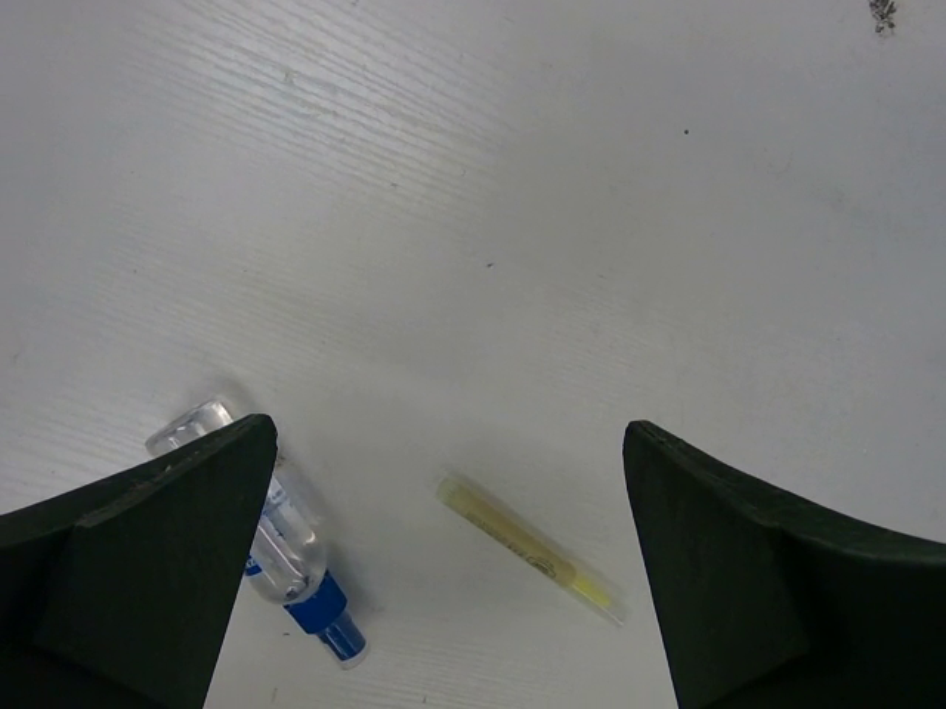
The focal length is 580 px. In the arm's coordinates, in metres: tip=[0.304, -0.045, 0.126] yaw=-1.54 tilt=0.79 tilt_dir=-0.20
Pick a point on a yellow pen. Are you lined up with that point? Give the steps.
Yellow pen: at (458, 494)
Where the gripper would land if lowered straight down: (399, 373)
Offset right in the picture ~ 0.027 m
Offset up in the picture ~ -0.058 m
Picture right, in the arm's axes = (cos(yaw), sin(yaw)) = (cos(-1.54), sin(-1.54)) = (0.031, -1.000)
Picture up, in the arm's axes = (-sin(yaw), cos(yaw)) = (1.000, 0.031)
Move = offset right * picture right + offset up * picture up = 0.027 * (0.031, -1.000) + (-0.058) * (1.000, 0.031) = (-0.057, -0.029) m
Target = tip + move = (0.304, -0.045) + (-0.057, -0.029) = (0.247, -0.074) m
Length of the move = sqrt((-0.057)**2 + (-0.029)**2) = 0.064 m
Lined up (within 0.02 m)? 0.064 >= 0.02, so no
